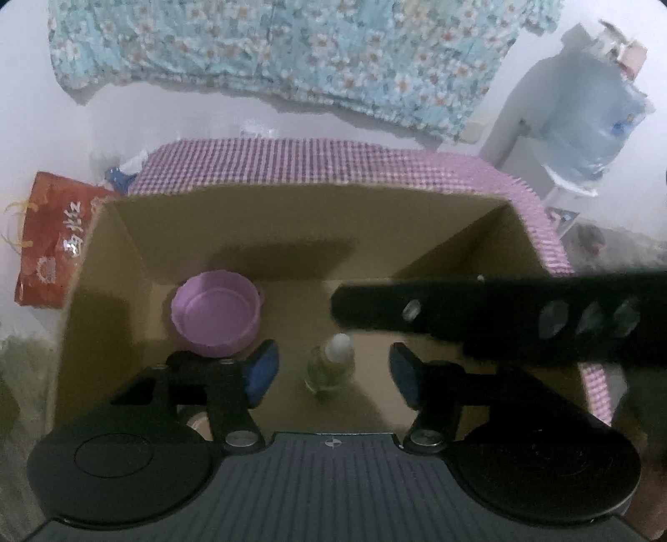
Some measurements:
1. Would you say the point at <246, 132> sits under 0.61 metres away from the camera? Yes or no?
no
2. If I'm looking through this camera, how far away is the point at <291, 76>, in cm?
~65.9 centimetres
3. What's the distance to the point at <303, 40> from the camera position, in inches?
~22.8 inches
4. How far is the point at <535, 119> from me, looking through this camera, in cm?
~74.2 centimetres
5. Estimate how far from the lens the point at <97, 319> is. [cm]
~14.8 centimetres
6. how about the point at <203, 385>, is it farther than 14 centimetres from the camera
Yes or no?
no
